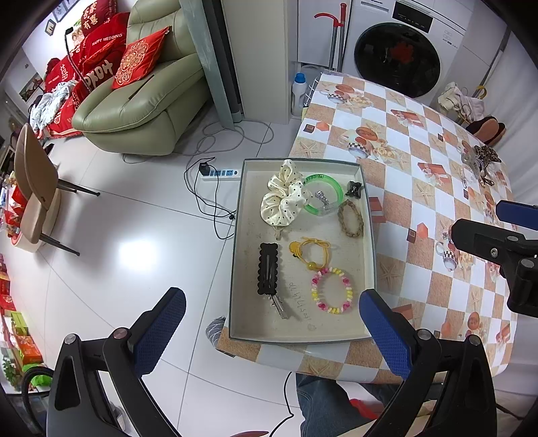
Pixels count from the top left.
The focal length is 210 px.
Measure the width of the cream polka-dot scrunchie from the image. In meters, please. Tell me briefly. 0.094 m wide.
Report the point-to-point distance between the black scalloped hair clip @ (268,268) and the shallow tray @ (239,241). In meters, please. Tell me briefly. Around 0.061 m, point to point.
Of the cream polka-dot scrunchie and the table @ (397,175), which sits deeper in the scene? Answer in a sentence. The table lies farther out.
